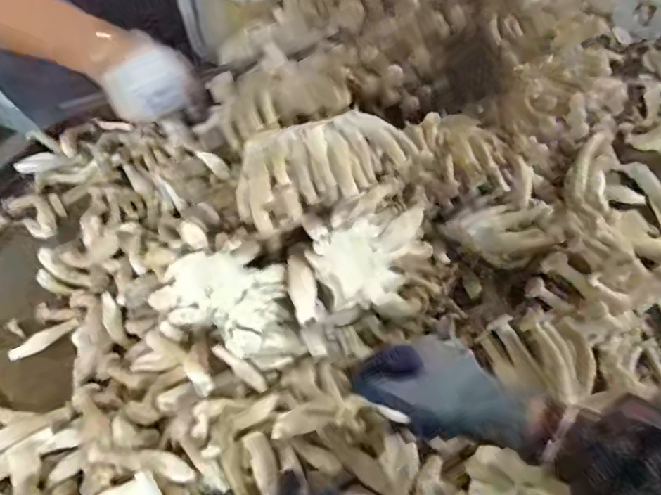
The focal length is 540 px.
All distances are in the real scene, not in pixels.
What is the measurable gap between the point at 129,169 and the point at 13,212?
0.500 ft

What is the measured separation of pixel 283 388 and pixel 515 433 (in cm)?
24.2

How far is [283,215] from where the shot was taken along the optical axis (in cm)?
57.0

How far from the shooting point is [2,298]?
65.1 centimetres

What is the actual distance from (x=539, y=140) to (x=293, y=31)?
0.333 metres

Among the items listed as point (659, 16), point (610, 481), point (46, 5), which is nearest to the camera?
point (610, 481)

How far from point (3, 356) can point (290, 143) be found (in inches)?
16.31

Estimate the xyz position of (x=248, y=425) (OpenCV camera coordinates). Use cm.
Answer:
(-8.0, 17.3, 53.0)

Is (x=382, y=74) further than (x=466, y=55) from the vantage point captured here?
No

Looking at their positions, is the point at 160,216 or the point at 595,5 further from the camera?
the point at 595,5

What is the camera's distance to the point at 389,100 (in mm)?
692

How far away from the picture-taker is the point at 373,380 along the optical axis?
17.17 inches

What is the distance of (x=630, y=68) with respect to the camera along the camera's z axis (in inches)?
31.82

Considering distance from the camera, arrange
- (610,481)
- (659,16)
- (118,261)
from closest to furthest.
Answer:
(610,481) → (118,261) → (659,16)

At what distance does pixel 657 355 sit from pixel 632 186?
0.229 metres

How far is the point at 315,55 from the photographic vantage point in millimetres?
643

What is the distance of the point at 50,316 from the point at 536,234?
1.813 ft

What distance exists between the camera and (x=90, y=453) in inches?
19.23

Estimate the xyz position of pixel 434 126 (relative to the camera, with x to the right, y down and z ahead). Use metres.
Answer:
(0.115, -0.133, 0.602)

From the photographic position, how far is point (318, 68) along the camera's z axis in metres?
0.631

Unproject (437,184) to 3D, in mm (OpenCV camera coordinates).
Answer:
(125, -74, 640)

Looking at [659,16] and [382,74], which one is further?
[659,16]

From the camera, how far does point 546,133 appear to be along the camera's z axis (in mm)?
665
